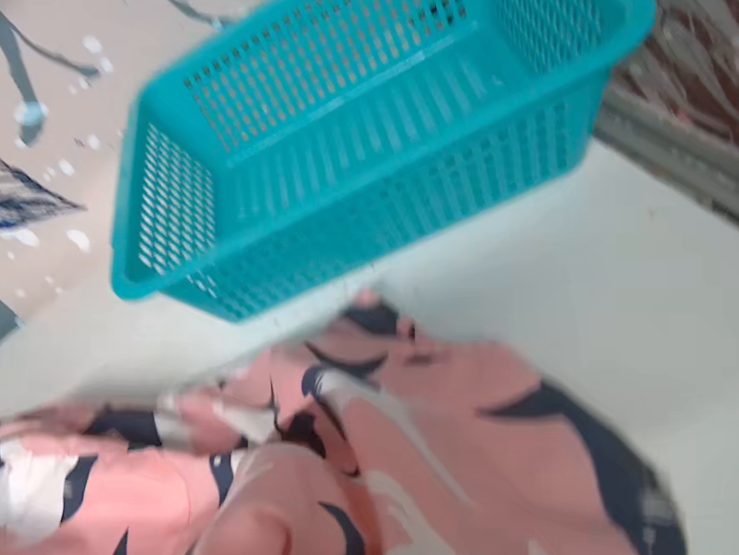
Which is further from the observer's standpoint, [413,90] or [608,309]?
[413,90]

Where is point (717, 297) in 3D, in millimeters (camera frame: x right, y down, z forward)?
(177, 11, 335)

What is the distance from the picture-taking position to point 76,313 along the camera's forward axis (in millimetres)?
524

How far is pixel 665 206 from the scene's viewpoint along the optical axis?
375mm

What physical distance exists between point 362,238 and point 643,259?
16.5 centimetres

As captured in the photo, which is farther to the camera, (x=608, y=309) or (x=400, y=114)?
(x=400, y=114)

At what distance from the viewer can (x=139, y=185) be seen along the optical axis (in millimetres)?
426

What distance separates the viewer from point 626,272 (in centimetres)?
35.8

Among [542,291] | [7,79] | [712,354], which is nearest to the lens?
[712,354]

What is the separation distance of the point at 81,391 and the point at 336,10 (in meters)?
0.385

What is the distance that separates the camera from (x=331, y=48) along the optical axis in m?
0.520

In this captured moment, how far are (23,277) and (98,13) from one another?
0.897 ft

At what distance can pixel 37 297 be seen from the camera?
1.896 feet

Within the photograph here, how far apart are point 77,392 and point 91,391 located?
18 mm

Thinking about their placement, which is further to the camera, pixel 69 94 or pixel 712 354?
pixel 69 94

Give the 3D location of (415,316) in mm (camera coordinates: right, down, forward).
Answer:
(27, 25, 387)

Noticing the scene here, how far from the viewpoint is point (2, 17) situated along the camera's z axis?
0.443 m

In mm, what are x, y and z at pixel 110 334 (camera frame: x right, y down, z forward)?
(-244, 50, 490)

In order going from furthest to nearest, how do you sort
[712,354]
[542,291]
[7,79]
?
[7,79] > [542,291] > [712,354]

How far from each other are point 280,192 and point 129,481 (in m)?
0.288

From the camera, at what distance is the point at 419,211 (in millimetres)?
388

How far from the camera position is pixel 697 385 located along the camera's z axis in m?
0.312
